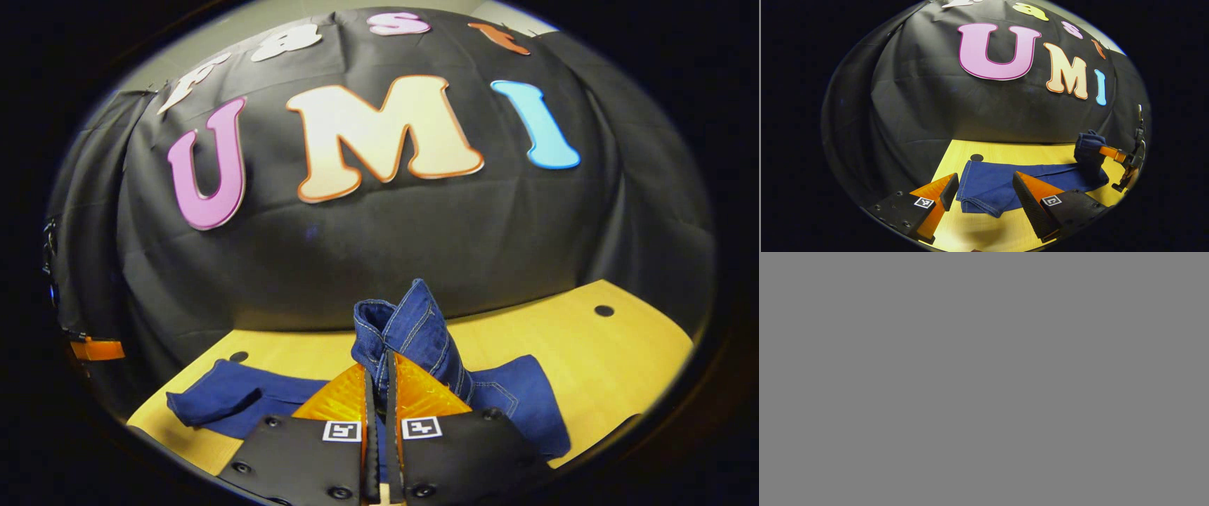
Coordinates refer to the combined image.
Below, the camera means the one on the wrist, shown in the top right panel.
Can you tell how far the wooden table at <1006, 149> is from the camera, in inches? 21.2 inches
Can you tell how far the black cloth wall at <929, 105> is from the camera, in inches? 17.3 inches
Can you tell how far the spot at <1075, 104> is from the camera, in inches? 17.4 inches
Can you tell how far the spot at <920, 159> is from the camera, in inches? 22.9 inches
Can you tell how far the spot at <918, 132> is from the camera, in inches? 19.8 inches
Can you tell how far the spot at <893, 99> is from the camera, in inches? 14.8 inches
